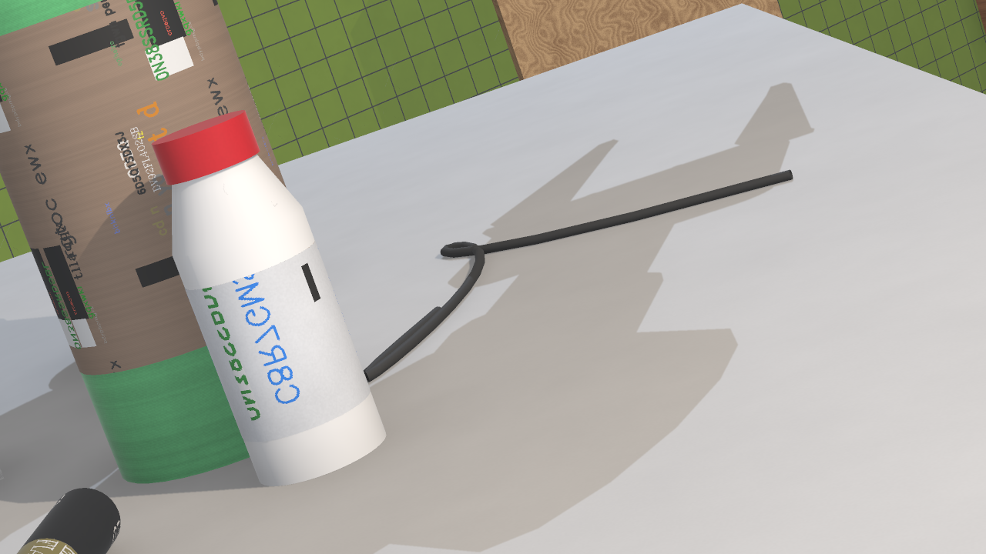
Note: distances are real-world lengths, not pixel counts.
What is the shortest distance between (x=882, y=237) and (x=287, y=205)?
19.6 centimetres

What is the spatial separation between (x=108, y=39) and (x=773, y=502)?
0.284 m

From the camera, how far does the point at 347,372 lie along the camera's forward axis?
62.2cm

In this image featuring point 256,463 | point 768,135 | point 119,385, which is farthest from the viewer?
point 768,135

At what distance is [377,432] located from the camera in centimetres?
63.0

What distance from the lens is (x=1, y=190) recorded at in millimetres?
3290

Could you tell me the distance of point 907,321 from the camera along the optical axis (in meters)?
0.568

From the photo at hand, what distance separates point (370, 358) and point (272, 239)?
5.83 inches

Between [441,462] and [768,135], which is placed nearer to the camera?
[441,462]

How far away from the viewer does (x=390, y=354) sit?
725mm

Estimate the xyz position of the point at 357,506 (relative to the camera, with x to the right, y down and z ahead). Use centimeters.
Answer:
(-3.8, 6.5, 57.5)

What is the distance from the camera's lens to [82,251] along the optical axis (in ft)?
2.158

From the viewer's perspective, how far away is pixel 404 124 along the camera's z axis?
1400 millimetres

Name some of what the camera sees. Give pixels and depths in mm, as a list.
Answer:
- bottle [265,305]: 607 mm

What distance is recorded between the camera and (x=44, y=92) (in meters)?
0.644

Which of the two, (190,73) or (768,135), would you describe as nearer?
(190,73)

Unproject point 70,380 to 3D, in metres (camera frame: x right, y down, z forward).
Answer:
(-0.188, 0.046, 0.907)

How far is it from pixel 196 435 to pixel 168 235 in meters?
0.067
